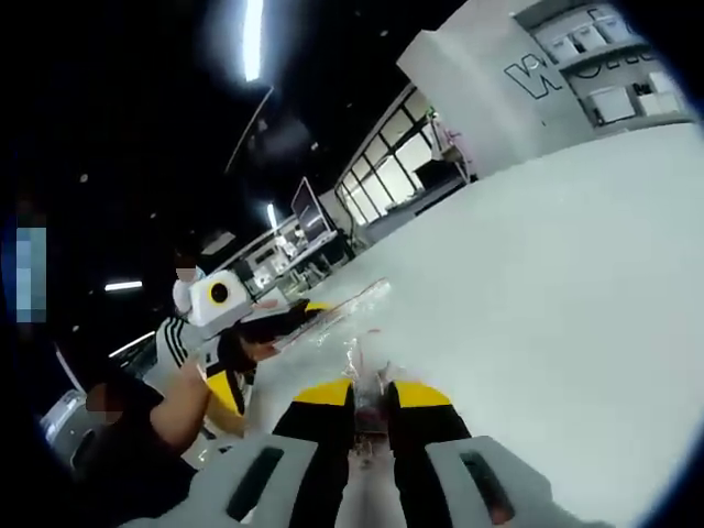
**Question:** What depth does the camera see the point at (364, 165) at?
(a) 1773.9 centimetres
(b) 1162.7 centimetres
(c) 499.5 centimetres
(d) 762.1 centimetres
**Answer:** c

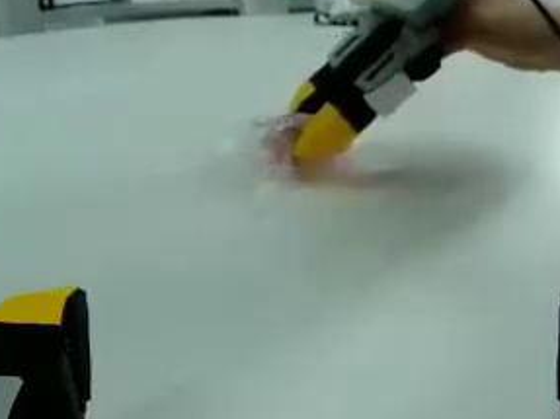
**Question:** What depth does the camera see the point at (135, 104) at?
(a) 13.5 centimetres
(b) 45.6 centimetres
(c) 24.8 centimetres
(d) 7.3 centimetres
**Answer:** b

